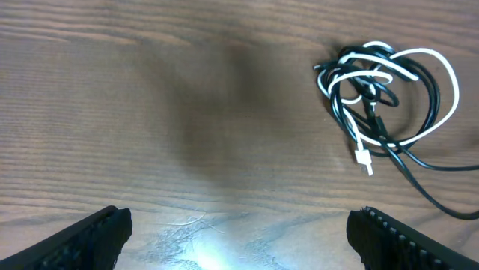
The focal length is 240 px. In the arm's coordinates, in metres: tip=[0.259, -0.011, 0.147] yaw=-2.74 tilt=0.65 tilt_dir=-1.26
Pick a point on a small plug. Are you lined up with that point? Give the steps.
Small plug: at (363, 156)
Going straight down, the gripper lands at: (229, 197)
Gap right in the picture ≈ 0.126 m
Gap up in the picture ≈ 0.040 m
Picture right, in the arm's axes = (cos(yaw), sin(yaw)) = (cos(-2.74), sin(-2.74)) = (-0.920, -0.391)
Picture up, in the arm's axes = (-sin(yaw), cos(yaw)) = (0.391, -0.920)
Move = gap right * picture right + gap up * picture up = 0.126 * (-0.920, -0.391) + 0.040 * (0.391, -0.920) = (-0.100, -0.086) m
Goal = tip + move = (0.259, -0.011) + (-0.100, -0.086) = (0.159, -0.097) m
Length of the move = sqrt((-0.100)^2 + (-0.086)^2) = 0.132 m
Lined up (within 0.02 m)? 0.132 >= 0.02, so no
